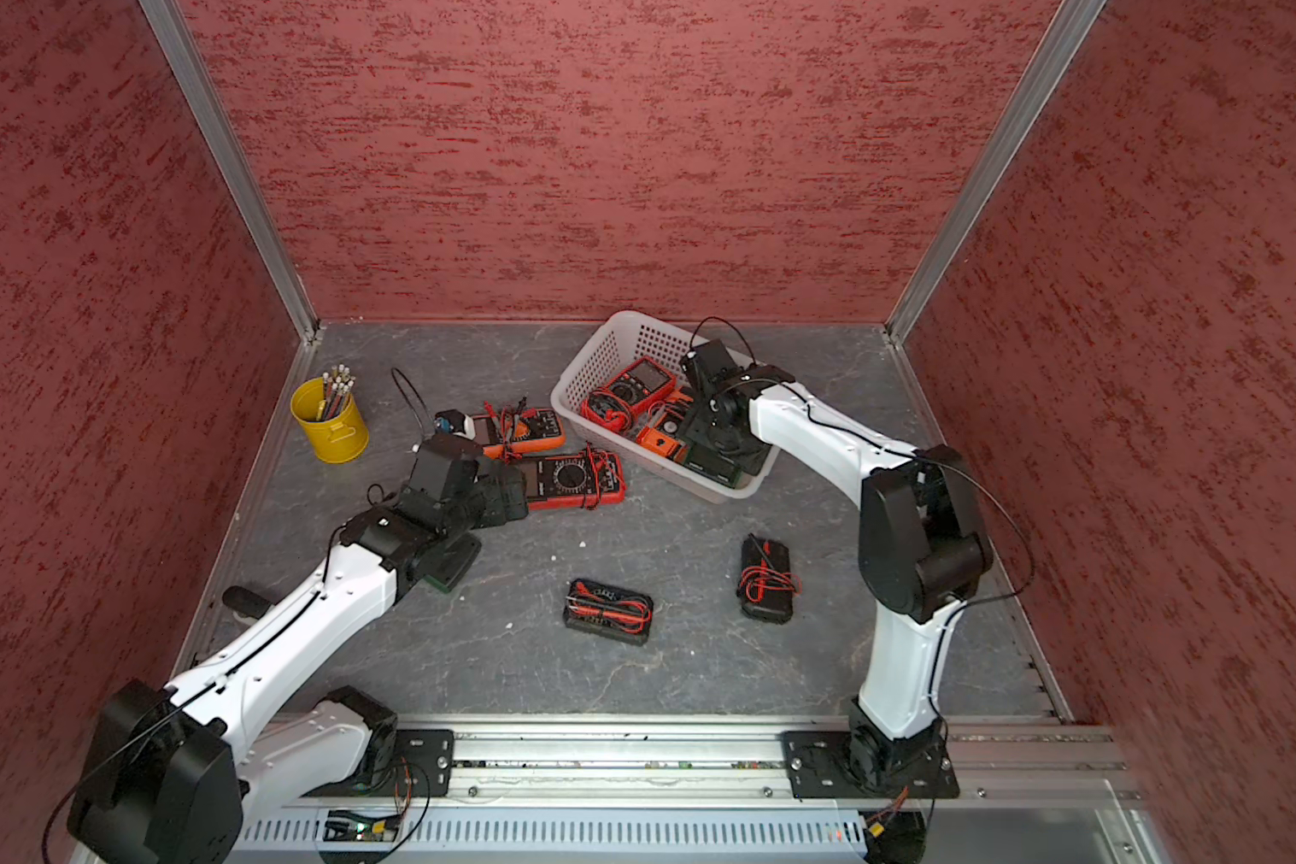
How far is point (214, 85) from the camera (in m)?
0.90
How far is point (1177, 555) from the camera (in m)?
0.69
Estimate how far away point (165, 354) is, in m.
0.84
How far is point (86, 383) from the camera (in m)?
0.71
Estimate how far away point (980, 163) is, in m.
0.98
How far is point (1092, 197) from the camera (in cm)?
81.0
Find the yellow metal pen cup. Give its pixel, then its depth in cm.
(342, 438), 97.2 cm
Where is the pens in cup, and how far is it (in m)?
(338, 380), 0.912 m
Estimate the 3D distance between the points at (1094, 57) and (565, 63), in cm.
69.7
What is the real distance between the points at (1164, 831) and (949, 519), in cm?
57.0
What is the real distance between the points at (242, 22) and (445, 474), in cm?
69.8
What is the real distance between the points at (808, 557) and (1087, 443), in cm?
39.0
